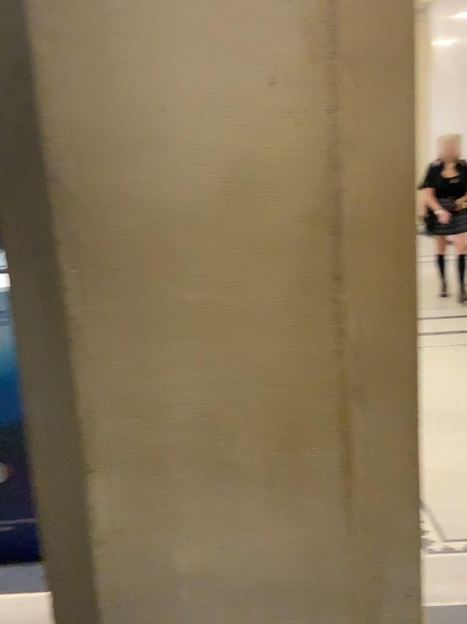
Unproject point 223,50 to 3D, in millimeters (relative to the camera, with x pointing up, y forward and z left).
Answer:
(461, 1277, 18)

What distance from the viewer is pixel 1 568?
280 centimetres

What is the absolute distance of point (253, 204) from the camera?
4.36 ft

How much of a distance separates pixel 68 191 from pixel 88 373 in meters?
0.35

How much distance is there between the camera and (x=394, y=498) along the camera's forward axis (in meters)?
1.67

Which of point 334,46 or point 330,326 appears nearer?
point 330,326

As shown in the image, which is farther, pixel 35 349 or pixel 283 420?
pixel 35 349

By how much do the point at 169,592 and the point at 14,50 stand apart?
1166mm

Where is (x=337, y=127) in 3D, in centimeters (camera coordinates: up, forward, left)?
(38, 149, -21)

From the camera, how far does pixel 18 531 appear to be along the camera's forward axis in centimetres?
284

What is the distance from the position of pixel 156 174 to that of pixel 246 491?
2.12ft

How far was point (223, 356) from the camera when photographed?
54.6 inches

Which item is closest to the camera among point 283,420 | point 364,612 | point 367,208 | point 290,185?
point 290,185

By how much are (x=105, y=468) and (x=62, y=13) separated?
0.85m

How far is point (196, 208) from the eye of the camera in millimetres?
1329

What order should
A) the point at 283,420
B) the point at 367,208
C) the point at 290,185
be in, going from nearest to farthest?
the point at 290,185
the point at 283,420
the point at 367,208

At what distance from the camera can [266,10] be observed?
4.15 ft

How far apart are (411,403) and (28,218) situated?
95cm

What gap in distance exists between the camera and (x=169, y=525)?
145cm

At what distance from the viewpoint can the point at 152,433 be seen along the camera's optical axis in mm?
1417

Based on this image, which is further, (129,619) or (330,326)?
(129,619)

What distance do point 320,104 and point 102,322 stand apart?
0.57 m

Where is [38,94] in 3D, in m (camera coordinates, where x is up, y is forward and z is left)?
(0.39, 1.31, 0.35)
